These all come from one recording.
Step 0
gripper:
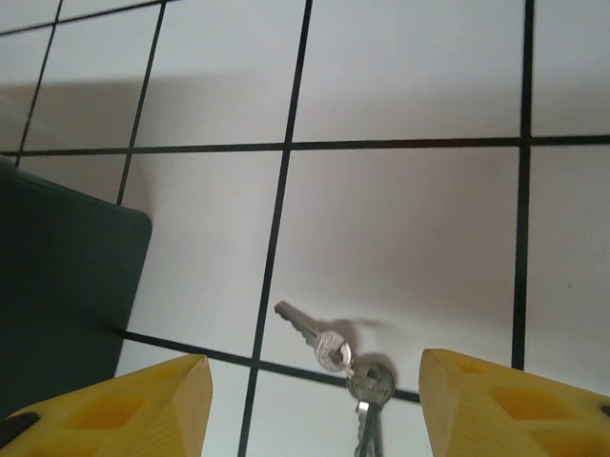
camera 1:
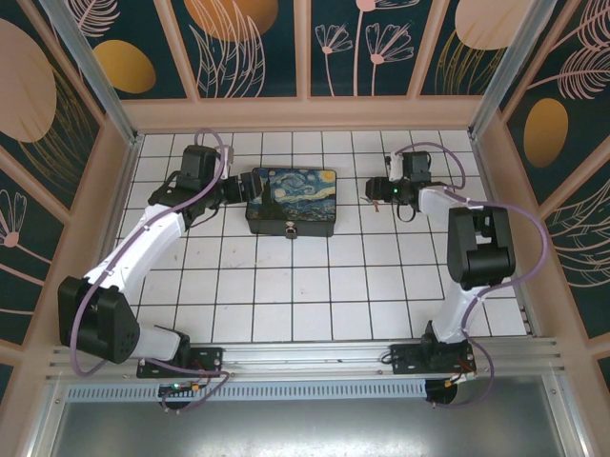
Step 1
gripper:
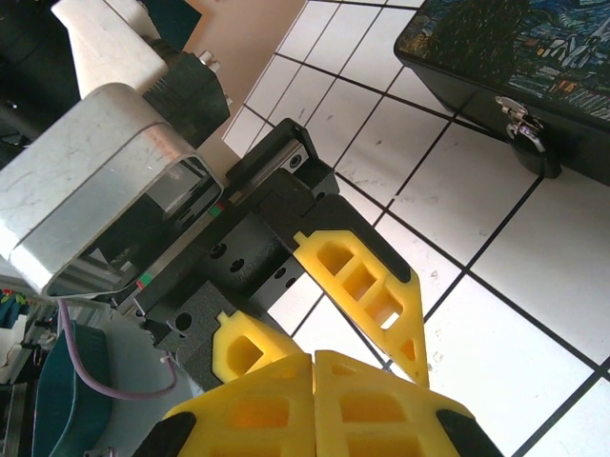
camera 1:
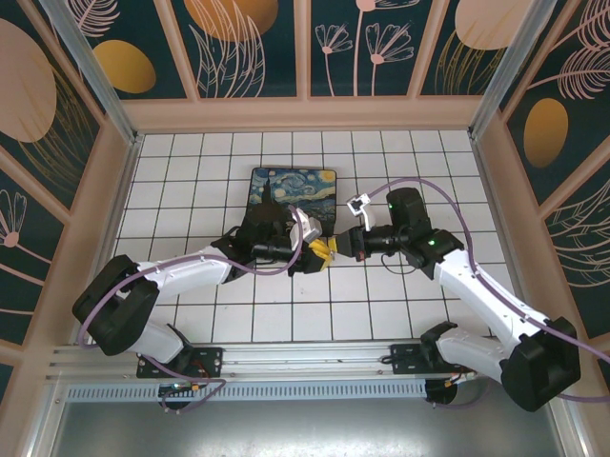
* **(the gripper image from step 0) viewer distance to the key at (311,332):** 6 inches.
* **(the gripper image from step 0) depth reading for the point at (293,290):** 6 inches.
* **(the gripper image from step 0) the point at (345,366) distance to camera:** 6 inches.
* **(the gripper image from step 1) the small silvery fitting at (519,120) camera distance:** 9 inches.
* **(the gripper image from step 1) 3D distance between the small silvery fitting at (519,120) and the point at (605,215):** 3 inches.
